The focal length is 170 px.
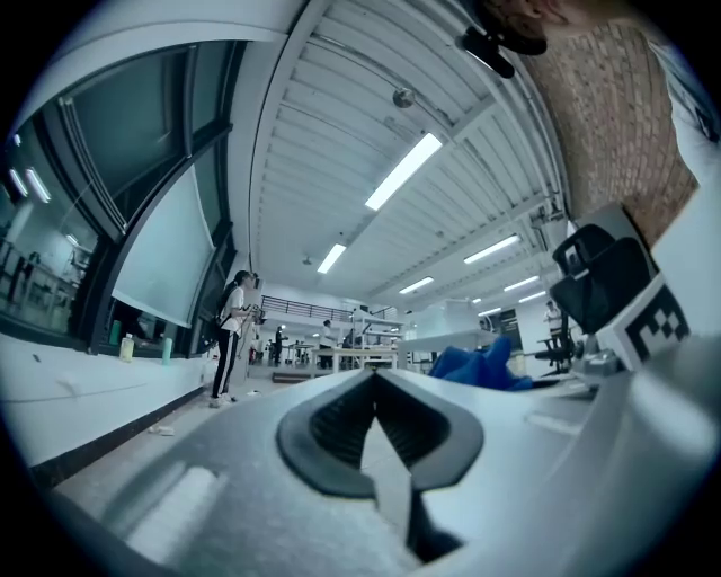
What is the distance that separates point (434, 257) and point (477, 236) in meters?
1.037

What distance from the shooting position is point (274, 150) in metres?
1.597

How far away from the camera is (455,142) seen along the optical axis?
4.505 feet

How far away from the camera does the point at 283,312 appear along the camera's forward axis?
213.82 inches

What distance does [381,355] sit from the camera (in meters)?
2.168

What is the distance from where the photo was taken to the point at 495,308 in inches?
190.58

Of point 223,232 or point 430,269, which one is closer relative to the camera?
point 223,232

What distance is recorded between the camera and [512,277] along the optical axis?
420.2 cm

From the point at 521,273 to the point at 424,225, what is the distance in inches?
147.68

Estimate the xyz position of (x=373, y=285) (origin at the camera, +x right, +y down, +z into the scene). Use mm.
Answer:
(199, -7, 5039)

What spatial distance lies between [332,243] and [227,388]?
117.95 inches

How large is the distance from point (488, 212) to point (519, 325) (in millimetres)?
5137

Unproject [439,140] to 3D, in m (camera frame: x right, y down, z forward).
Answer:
(0.706, -1.410, 1.268)

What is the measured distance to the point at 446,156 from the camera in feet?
5.541

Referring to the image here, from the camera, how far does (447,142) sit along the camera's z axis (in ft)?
4.591

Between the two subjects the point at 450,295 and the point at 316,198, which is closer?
the point at 316,198

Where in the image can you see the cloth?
(479, 366)

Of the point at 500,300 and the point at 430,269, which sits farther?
the point at 500,300
